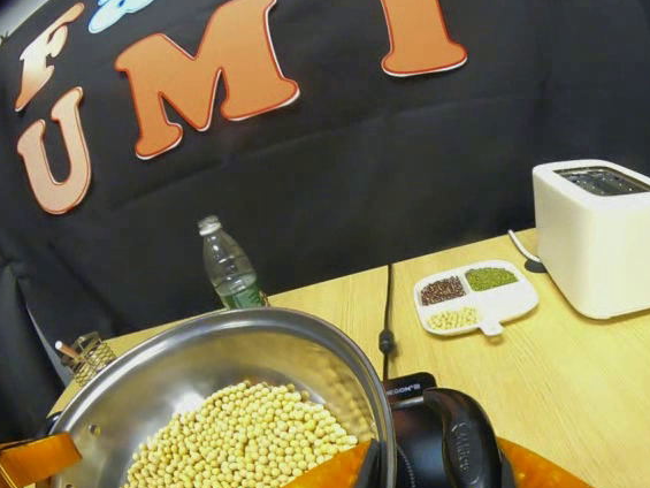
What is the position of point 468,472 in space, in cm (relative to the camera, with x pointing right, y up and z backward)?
(4.3, -8.6, -9.3)

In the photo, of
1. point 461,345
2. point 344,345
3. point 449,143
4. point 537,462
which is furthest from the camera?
point 449,143

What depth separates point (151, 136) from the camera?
1.973 feet

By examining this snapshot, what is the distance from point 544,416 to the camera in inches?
8.75

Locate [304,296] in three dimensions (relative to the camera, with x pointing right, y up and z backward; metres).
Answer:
(-0.036, -0.096, -0.600)

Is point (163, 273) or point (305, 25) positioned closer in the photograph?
point (305, 25)

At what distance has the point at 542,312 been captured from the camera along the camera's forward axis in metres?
0.342

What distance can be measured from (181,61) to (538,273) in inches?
27.89

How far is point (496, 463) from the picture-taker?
0.308 feet

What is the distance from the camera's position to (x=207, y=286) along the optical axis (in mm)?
726

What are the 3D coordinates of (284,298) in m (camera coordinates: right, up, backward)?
(-0.070, -0.102, -0.615)

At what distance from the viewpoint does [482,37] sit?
1.625ft

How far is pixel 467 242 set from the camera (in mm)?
634

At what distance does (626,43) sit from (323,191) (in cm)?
69.4

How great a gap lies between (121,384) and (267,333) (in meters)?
0.145

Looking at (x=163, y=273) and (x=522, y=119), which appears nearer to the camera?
(x=522, y=119)

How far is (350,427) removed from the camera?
0.188m

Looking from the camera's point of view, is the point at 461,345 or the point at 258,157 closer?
the point at 461,345

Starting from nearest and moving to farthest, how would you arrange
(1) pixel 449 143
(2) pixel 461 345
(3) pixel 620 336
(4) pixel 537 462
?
(4) pixel 537 462 → (3) pixel 620 336 → (2) pixel 461 345 → (1) pixel 449 143

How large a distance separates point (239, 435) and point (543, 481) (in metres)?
0.191

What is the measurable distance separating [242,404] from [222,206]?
484 millimetres

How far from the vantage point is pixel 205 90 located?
0.586 m

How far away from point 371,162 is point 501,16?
0.386m
